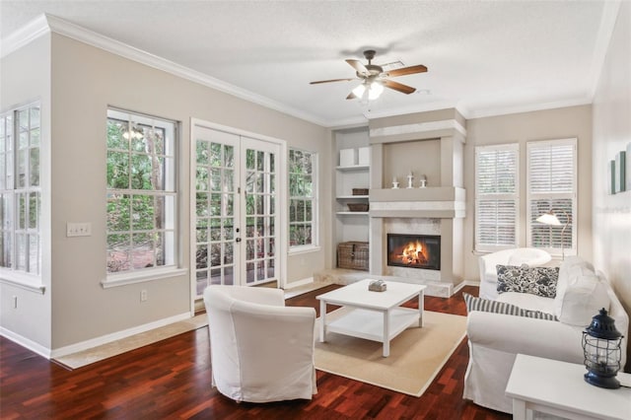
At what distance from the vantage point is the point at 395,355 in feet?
11.3

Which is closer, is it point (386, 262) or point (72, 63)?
point (72, 63)

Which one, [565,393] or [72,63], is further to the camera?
[72,63]

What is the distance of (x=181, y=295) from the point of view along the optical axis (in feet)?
14.6

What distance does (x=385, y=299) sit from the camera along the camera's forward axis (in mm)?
3707

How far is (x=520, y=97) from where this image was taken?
18.1ft

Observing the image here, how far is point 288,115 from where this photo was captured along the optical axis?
6.18m

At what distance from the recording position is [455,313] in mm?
4801

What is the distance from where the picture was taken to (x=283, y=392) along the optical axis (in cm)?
256

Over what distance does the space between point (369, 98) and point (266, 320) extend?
2.60m

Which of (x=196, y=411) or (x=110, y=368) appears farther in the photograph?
(x=110, y=368)

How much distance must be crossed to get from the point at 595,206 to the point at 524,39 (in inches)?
96.2

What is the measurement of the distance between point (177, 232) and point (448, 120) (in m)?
4.13

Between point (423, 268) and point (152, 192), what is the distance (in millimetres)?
4127

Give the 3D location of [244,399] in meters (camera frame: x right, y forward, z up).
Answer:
(-0.47, 2.56, -1.25)

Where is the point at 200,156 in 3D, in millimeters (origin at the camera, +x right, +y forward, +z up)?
(-1406, 4746, 658)

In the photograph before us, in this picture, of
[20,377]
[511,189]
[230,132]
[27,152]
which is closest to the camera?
[20,377]

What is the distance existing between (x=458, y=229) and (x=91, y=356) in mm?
5128

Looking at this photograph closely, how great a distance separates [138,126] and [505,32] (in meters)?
3.71

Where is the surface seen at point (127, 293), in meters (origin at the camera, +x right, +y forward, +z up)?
(-1.89, 3.90, -0.84)

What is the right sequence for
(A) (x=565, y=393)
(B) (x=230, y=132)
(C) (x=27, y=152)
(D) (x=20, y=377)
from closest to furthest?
(A) (x=565, y=393) → (D) (x=20, y=377) → (C) (x=27, y=152) → (B) (x=230, y=132)

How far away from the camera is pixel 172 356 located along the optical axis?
3.41 metres

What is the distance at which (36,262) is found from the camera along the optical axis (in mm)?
3682
